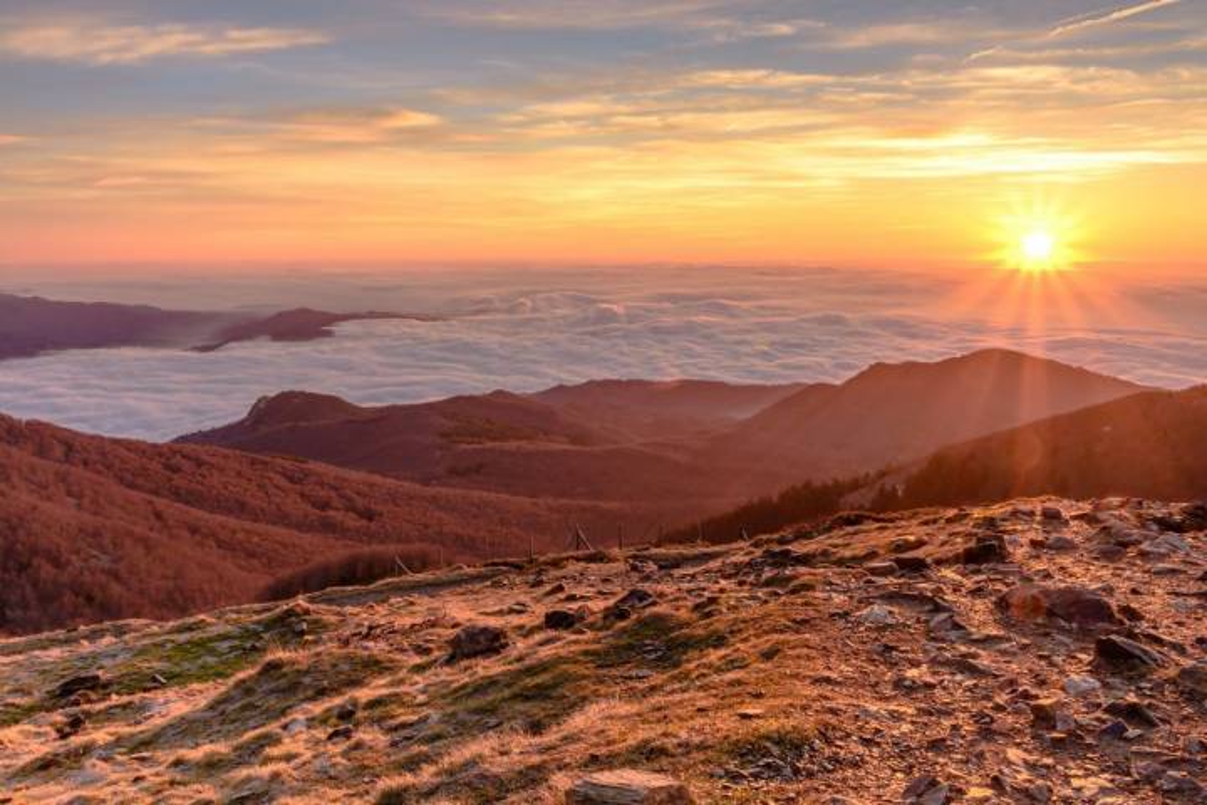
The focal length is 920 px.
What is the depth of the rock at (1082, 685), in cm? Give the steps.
Opposite edges: (1064, 686), (1100, 683)
Actual size ≈ 35.3 cm
Apparent size = √((1100 - 1064)² + (686 - 683)²) = 36 px
Distance = focal length · actual size / apparent size = 920 · 35.3 / 36 = 902.1 cm
